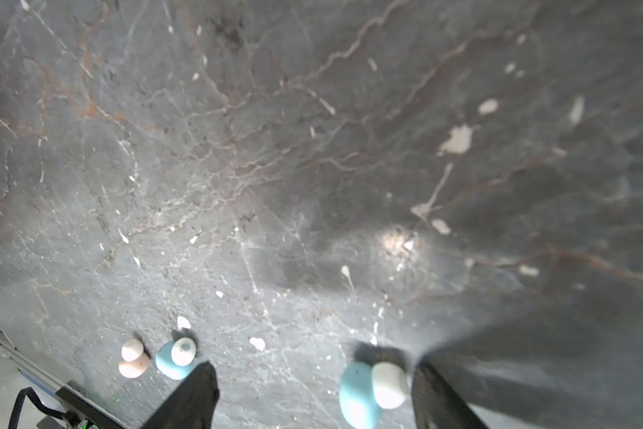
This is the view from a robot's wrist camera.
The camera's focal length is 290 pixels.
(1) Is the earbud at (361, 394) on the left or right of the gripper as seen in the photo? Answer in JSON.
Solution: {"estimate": "right"}
